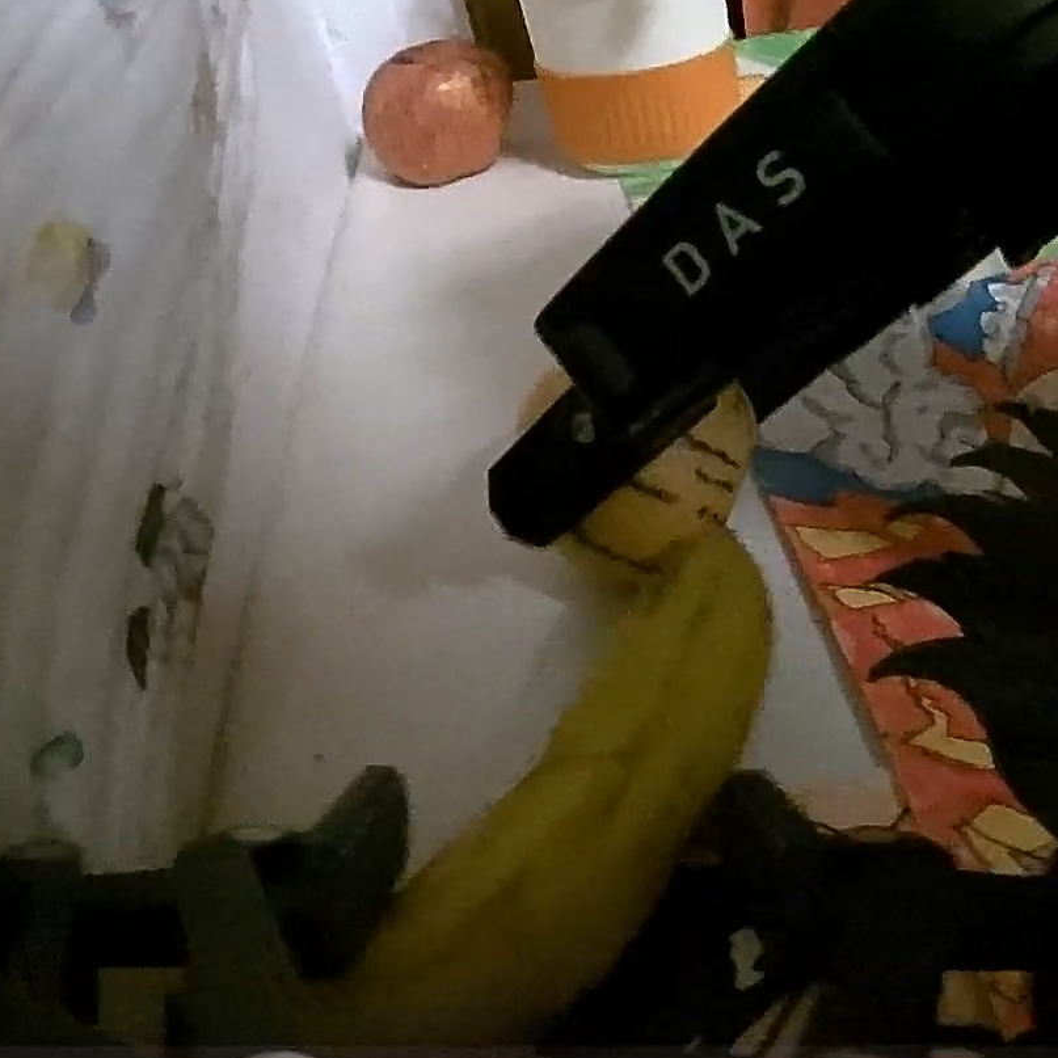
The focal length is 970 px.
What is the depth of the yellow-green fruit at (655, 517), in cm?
18.5
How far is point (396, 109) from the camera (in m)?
0.352
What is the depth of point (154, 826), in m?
0.136
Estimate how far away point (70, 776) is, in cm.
11.9
